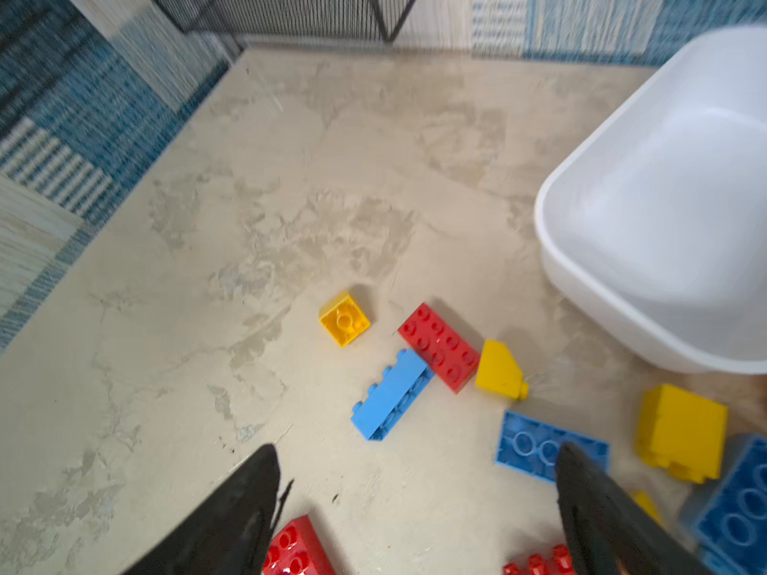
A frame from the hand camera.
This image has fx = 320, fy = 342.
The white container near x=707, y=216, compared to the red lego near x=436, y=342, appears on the right side in the image.
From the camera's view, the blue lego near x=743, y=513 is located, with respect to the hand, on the right.
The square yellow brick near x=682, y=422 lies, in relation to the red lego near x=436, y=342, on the right side of it in the image.
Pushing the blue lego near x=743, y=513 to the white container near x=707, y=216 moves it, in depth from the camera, farther
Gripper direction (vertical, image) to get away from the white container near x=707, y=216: down.
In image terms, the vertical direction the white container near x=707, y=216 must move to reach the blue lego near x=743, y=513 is down.
